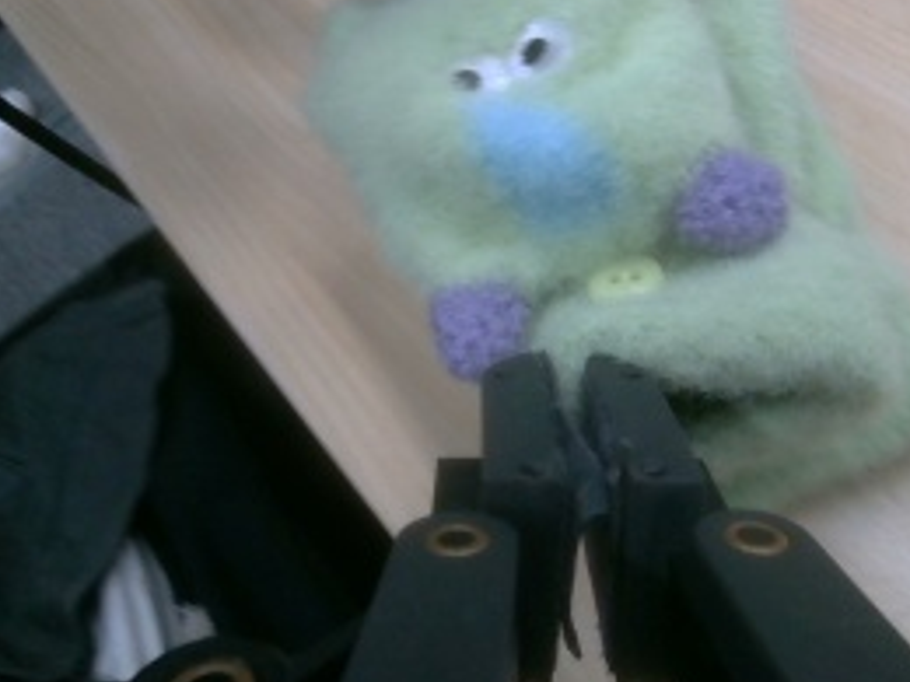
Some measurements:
If a crop box centered on the plush toy were slid until it was centered on the purple pom-pom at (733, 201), would it slide right or left? Format: JSON

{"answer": "right"}

If the purple pom-pom and the plush toy swapped places, would the purple pom-pom end up farther right in the picture? Format: JSON

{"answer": "no"}

